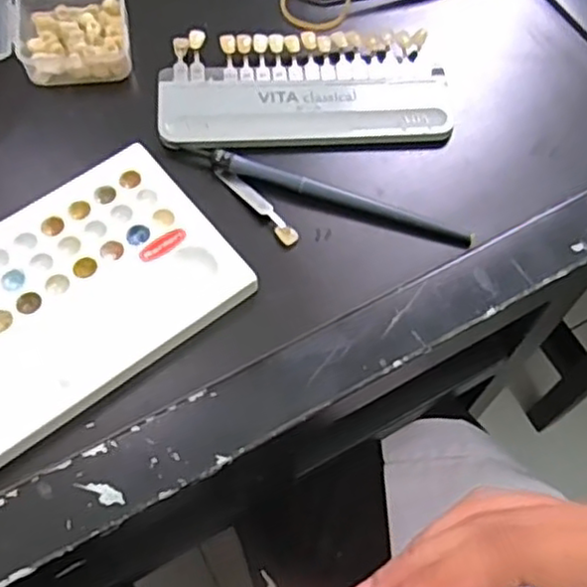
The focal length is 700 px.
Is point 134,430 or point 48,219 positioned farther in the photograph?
point 48,219

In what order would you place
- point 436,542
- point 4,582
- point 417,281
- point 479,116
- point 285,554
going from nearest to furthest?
point 436,542 < point 4,582 < point 417,281 < point 479,116 < point 285,554

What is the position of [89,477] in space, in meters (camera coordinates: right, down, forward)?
(-0.080, 0.072, 0.273)

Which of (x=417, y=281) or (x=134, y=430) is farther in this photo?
(x=417, y=281)

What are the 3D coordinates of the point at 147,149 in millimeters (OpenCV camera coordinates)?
(-69, -68, 335)

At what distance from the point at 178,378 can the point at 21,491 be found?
74 millimetres

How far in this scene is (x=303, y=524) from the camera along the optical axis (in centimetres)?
43.6

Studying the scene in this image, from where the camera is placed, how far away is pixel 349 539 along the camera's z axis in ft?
1.325

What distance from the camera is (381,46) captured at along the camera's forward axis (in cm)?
37.9

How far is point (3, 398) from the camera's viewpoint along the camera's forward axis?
0.914ft

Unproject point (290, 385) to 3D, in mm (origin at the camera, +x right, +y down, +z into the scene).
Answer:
(-1, 39, 293)

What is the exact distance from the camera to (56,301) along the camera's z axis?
0.300 meters

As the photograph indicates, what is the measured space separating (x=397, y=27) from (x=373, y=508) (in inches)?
10.68

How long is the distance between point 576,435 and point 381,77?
796mm

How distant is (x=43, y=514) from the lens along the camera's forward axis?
266mm

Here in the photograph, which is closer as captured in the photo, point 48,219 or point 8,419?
point 8,419

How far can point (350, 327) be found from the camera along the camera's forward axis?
0.306m

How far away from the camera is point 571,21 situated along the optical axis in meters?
0.395

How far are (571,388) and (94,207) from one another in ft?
2.367

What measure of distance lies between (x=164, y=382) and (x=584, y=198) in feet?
0.718

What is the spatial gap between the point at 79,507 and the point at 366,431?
0.557ft

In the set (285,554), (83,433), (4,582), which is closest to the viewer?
(4,582)

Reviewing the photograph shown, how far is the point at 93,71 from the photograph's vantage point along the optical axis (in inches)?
14.26
